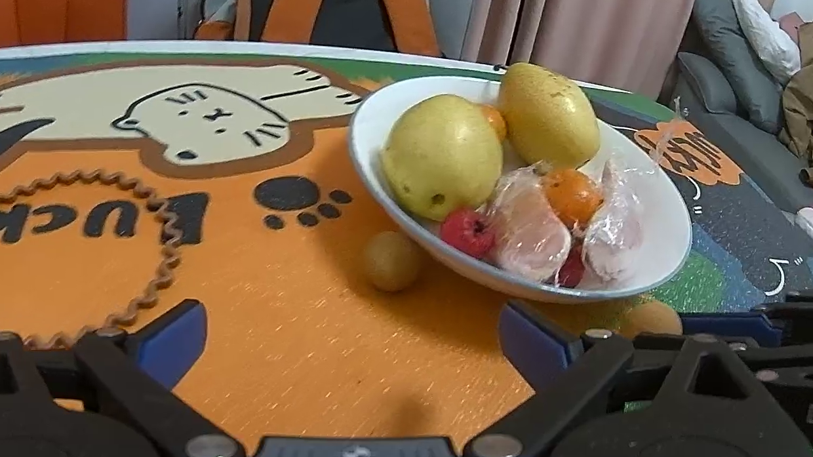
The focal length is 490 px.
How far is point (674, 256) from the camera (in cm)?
20.9
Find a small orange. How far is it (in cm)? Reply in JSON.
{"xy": [572, 194], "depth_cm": 23.5}
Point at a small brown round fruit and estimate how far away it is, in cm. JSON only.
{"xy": [390, 256], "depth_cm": 21.2}
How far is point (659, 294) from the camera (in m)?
0.24
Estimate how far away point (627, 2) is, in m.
1.53
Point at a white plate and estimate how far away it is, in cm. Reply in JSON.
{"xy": [667, 221], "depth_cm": 24.0}
